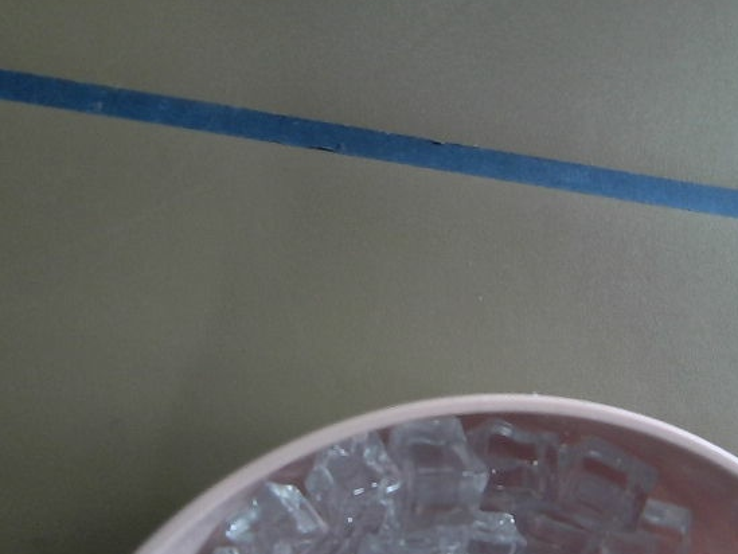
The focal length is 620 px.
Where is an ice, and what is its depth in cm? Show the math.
Location: (444, 473)
Opposite edges: (404, 478), (482, 462)
Span in the image = √((482 - 404)² + (478 - 462)²) = 80 px
Physical span ≈ 2.3 cm
Distance = focal length × physical span / span in the image = 620 × 2.3 / 80 = 17.8 cm
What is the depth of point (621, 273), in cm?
22.9
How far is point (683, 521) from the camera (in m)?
0.181
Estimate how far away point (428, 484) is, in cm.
17.2
